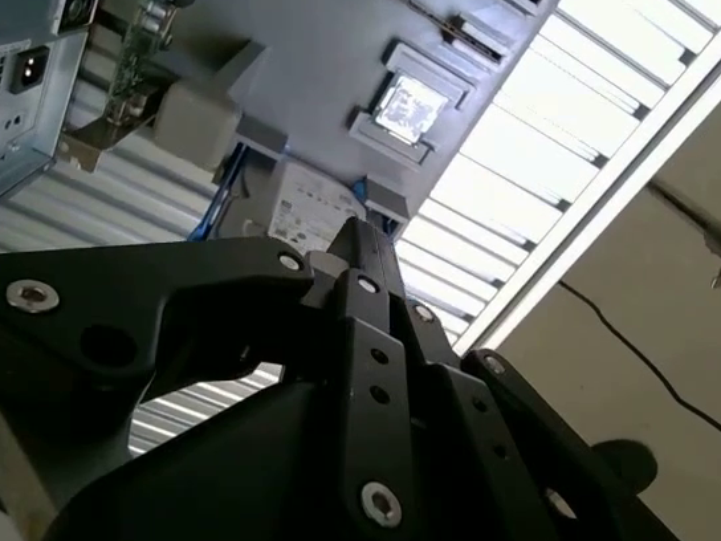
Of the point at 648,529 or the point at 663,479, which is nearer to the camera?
the point at 648,529

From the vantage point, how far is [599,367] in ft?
4.97

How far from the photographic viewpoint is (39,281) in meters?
0.07

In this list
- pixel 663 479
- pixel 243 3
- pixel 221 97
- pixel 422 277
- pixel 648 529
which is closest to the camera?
pixel 648 529

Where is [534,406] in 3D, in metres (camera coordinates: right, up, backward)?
(0.036, -0.028, -0.109)

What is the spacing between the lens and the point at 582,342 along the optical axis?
1465 mm

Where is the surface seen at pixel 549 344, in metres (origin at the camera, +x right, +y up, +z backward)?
(0.523, -0.203, -1.466)

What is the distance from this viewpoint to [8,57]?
0.27 m

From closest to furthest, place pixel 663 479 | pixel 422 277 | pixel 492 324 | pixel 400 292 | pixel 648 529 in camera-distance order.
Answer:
pixel 648 529
pixel 400 292
pixel 422 277
pixel 492 324
pixel 663 479

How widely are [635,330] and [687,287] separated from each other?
0.564 ft

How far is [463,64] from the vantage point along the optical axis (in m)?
0.32

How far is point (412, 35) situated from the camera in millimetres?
316

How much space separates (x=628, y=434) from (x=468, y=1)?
1.72m

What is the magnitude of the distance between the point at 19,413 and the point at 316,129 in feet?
0.99

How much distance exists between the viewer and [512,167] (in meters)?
0.37

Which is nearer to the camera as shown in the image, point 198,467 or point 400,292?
point 198,467

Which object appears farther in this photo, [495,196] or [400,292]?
[495,196]

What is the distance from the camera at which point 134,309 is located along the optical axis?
7.6 centimetres

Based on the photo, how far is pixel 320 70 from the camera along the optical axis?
1.073 ft

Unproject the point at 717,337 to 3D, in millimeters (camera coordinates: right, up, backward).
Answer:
(987, -185, -1467)

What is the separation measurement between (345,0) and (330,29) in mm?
18

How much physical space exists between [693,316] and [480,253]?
1.30 metres

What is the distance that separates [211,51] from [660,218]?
1236 millimetres
